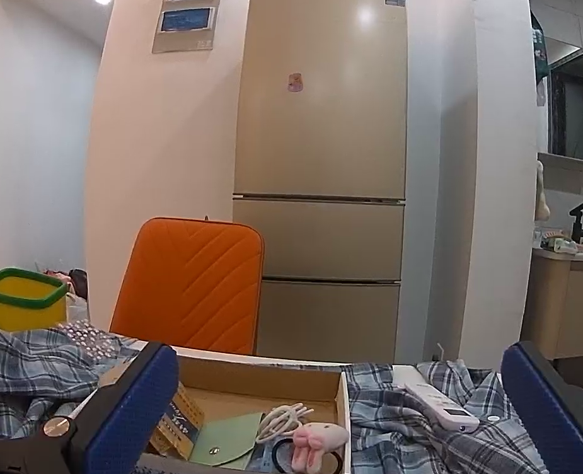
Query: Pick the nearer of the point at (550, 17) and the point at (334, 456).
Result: The point at (334, 456)
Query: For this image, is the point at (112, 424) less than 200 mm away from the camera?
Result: Yes
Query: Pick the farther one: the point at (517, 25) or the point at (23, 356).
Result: The point at (517, 25)
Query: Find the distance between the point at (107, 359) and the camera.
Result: 471 mm
